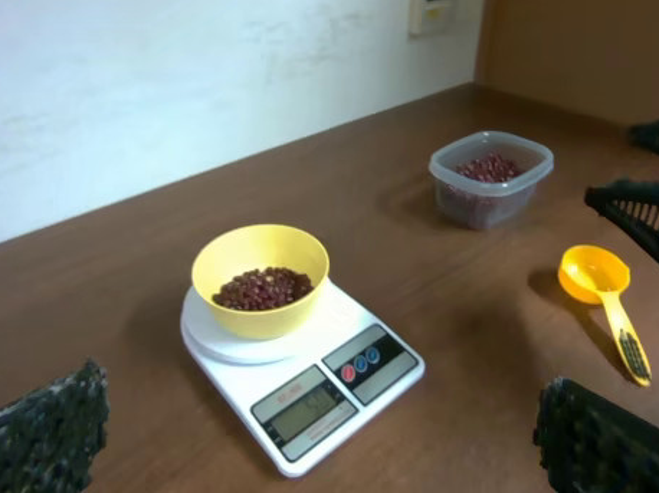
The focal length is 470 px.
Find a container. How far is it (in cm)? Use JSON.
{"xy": [478, 204], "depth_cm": 56.5}
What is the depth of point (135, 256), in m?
0.563
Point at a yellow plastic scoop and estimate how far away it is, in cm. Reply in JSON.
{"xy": [593, 269], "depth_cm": 49.6}
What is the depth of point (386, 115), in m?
0.929
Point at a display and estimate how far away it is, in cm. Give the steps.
Pixel: (311, 407)
Opposite edges: (278, 431), (328, 395)
Apparent size = √((328 - 278)² + (431 - 395)²) = 62 px
Real size ≈ 4.8 cm
Depth = focal length × real size / apparent size = 470 × 4.8 / 62 = 36.4 cm
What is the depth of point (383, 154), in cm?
78.7
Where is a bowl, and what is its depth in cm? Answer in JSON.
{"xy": [253, 247], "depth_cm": 46.0}
